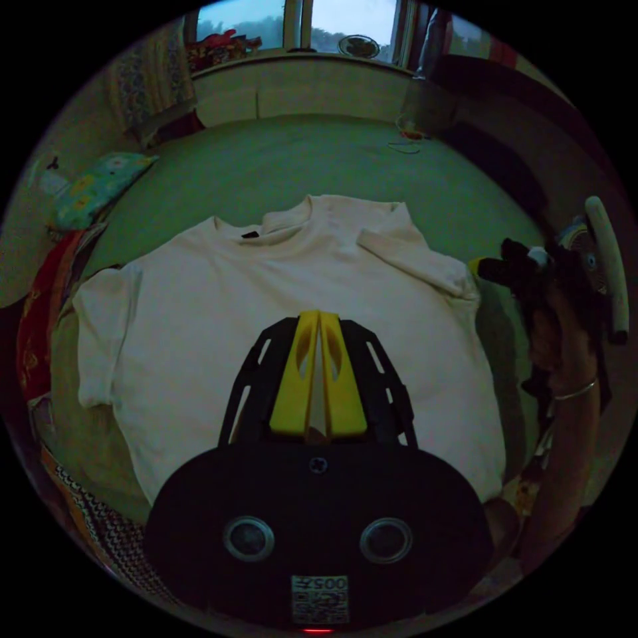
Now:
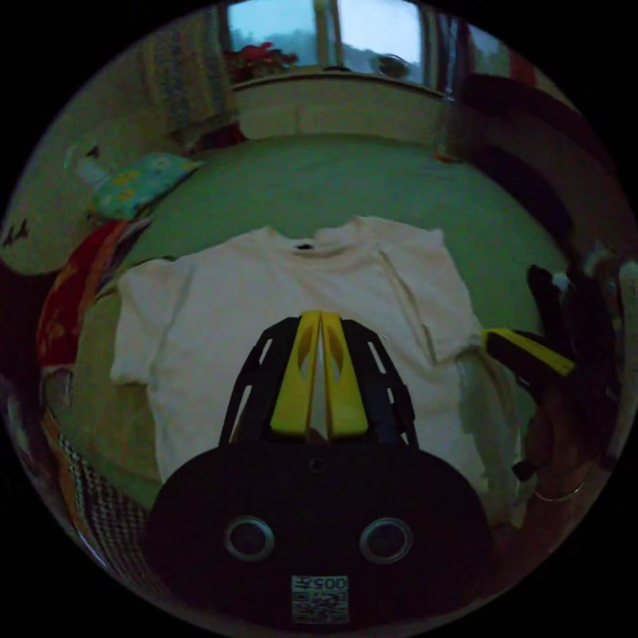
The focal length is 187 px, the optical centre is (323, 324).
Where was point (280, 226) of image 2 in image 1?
[227, 215]
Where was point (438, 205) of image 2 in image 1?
[402, 179]
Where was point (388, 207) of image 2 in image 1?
[346, 184]
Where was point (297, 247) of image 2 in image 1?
[243, 236]
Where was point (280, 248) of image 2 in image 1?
[225, 240]
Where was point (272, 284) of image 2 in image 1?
[219, 280]
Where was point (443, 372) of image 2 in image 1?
[412, 359]
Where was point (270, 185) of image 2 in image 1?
[220, 173]
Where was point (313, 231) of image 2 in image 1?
[261, 216]
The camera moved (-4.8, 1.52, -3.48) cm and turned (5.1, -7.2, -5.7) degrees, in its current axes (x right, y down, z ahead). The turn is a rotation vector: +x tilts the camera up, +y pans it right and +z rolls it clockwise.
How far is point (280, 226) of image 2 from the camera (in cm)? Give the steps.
Same point in image 1: (227, 215)
Lens distortion: too large to triangulate
Depth ≈ 52.0 cm
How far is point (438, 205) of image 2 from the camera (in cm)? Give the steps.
Same point in image 1: (402, 179)
Lens distortion: too large to triangulate
Depth ≈ 59.8 cm
